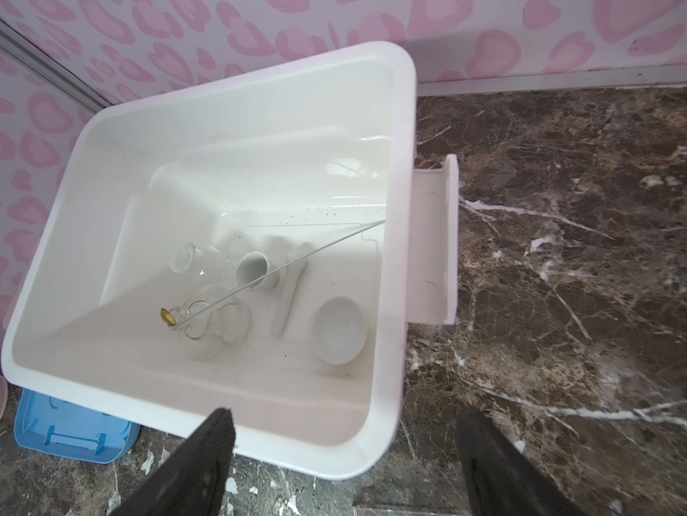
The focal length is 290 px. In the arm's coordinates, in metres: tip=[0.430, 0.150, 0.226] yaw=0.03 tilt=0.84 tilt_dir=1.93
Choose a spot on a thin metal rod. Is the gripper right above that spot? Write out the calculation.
Thin metal rod: pixel (306, 256)
Where the gripper would land: (370, 405)
Error right in the image ≈ -0.117 m
Error up in the image ≈ 0.133 m
Image right, in the arm's axes = (cos(yaw), sin(yaw)) = (cos(0.03), sin(0.03)) = (1.000, 0.030)
Image up, in the arm's axes = (-sin(yaw), cos(yaw)) = (-0.030, 1.000)
Move = error right × image right + error up × image up = -0.117 × (1.000, 0.030) + 0.133 × (-0.030, 1.000) = (-0.121, 0.129) m
New position = tip + move = (0.430, 0.150) + (-0.121, 0.129) = (0.309, 0.279) m
Length of the move = √((-0.121)² + 0.129²) = 0.177 m
Lined up (within 0.02 m)? 0.177 ≥ 0.02, so no
